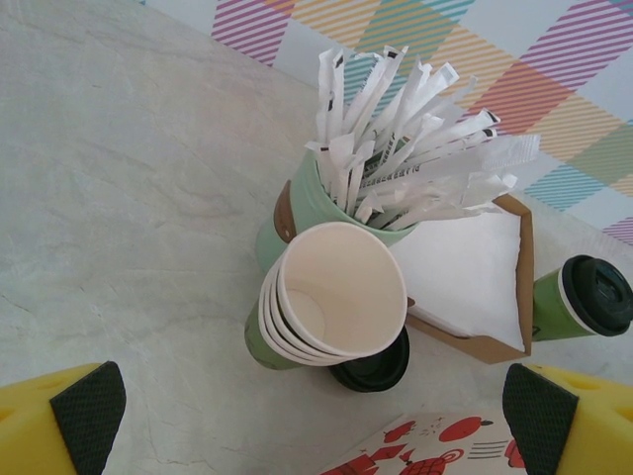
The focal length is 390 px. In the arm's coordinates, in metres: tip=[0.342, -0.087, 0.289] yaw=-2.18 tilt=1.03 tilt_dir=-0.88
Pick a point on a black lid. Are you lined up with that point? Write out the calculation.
Black lid: at (374, 373)
Going straight down, the gripper lands at: (178, 437)
Error right in the image: about 0.170 m
Error up in the image: about 0.057 m
Image right, in the arm's axes = (cos(yaw), sin(yaw)) = (cos(-2.18), sin(-2.18)) = (-0.572, -0.820)
Image up, in the arm's axes = (-sin(yaw), cos(yaw)) = (0.820, -0.572)
Move = error right * image right + error up * image up = 0.170 * (-0.572, -0.820) + 0.057 * (0.820, -0.572) = (-0.050, -0.172) m
Target = tip + move = (0.342, -0.087) + (-0.050, -0.172) = (0.292, -0.259) m
Length of the move = sqrt((-0.050)^2 + (-0.172)^2) = 0.179 m
Lined up (within 0.02 m)? 0.179 >= 0.02, so no
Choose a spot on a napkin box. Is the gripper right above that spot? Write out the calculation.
Napkin box: at (485, 348)
Going straight down, the gripper lands at: (178, 437)
Error right in the image: about 0.308 m
Error up in the image: about 0.088 m
Image right, in the arm's axes = (cos(yaw), sin(yaw)) = (cos(-2.18), sin(-2.18)) = (-0.572, -0.820)
Image up, in the arm's axes = (-sin(yaw), cos(yaw)) = (0.820, -0.572)
Move = error right * image right + error up * image up = 0.308 * (-0.572, -0.820) + 0.088 * (0.820, -0.572) = (-0.104, -0.303) m
Target = tip + move = (0.342, -0.087) + (-0.104, -0.303) = (0.238, -0.390) m
Length of the move = sqrt((-0.104)^2 + (-0.303)^2) = 0.320 m
Lined up (within 0.02 m)? 0.320 >= 0.02, so no
